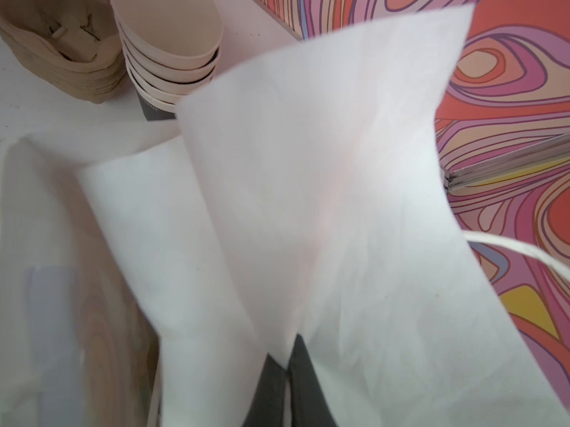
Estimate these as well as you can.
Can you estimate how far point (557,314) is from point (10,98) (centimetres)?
86.6 cm
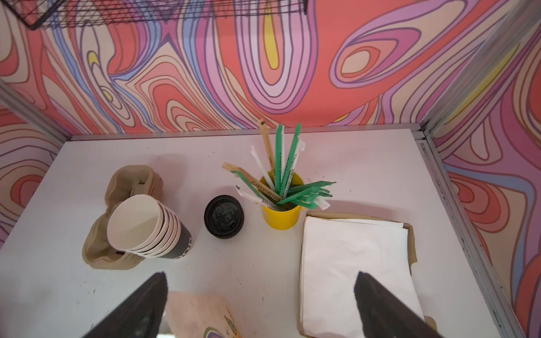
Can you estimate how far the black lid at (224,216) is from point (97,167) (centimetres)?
45.9 cm
